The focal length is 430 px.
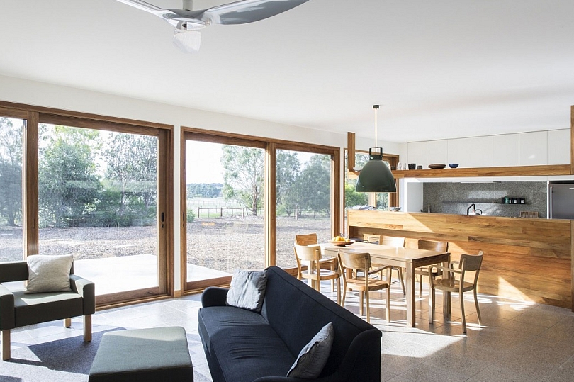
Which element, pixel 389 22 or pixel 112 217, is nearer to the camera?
pixel 389 22

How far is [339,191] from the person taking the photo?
805 centimetres

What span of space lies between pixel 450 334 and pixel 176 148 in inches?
156

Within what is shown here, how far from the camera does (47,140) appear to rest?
4689mm

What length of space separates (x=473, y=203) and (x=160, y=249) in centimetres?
618

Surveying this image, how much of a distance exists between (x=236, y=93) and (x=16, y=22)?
8.07ft

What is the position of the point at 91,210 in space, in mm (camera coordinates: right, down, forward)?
(-2336, 228, 5071)

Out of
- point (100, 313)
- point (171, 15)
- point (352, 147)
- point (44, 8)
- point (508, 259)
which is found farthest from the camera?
point (352, 147)

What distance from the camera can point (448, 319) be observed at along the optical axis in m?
4.90

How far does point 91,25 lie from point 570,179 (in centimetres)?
739

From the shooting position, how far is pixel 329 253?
215 inches

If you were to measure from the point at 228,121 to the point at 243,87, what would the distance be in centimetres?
162

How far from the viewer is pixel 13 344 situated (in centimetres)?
391

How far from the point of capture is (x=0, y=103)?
4.27m

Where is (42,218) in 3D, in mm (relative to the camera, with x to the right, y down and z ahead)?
(-2694, 304, 4655)

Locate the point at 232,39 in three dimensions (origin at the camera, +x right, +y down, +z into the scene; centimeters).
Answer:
(-42, -117, 326)

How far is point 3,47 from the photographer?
345 cm

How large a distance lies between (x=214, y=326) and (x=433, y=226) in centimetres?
458

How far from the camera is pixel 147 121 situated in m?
5.40

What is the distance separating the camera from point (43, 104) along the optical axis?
14.9 feet

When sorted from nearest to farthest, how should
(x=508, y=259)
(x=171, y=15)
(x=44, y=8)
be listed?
1. (x=171, y=15)
2. (x=44, y=8)
3. (x=508, y=259)

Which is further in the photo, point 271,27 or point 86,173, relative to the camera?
point 86,173

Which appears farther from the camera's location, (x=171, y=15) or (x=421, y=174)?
(x=421, y=174)
